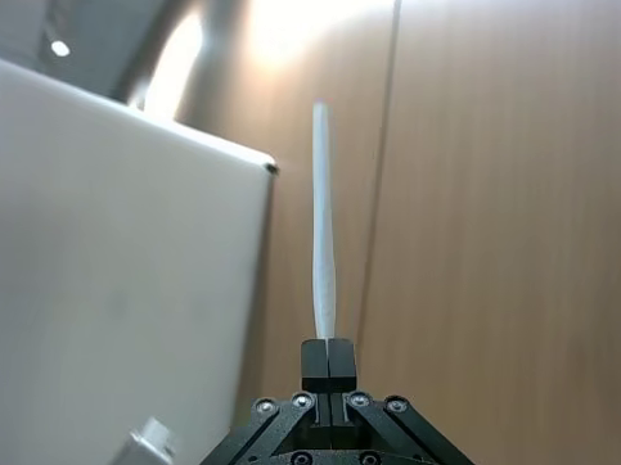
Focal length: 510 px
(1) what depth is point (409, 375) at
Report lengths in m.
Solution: around 0.562 metres
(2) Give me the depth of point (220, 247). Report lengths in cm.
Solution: around 87.5 centimetres
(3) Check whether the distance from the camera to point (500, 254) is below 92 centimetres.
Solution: yes
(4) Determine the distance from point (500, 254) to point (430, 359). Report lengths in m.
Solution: around 0.136 metres
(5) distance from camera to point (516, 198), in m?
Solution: around 0.488 metres
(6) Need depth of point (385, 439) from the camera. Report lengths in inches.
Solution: around 5.4 inches
